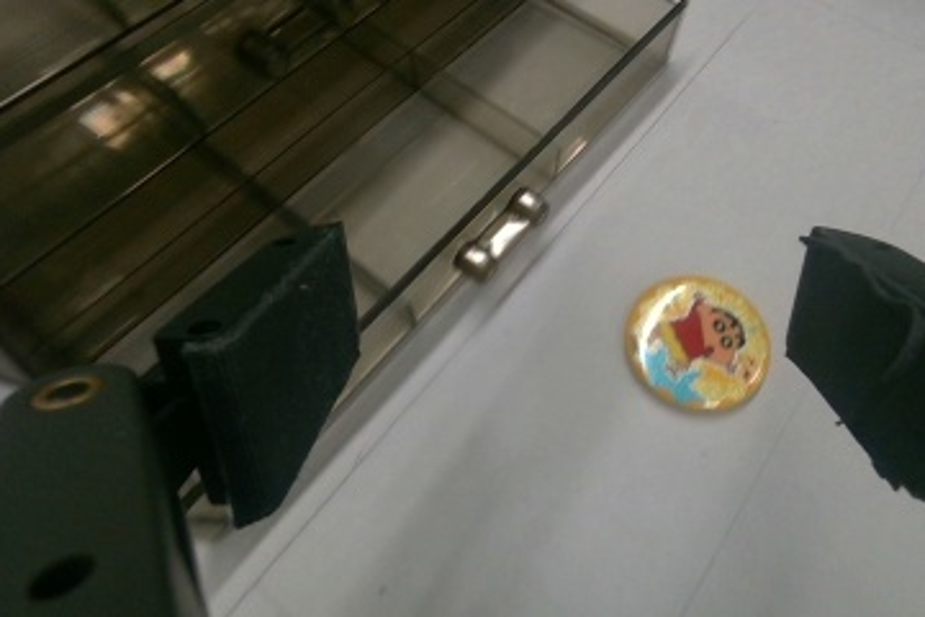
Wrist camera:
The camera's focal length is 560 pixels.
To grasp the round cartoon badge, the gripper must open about 4.2 cm.
